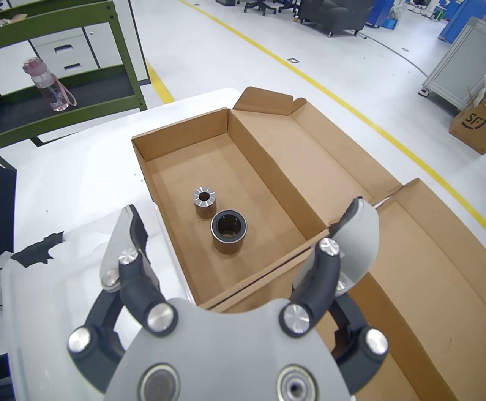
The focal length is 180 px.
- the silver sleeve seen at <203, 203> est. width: 0.03 m
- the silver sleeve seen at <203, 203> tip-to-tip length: 0.06 m
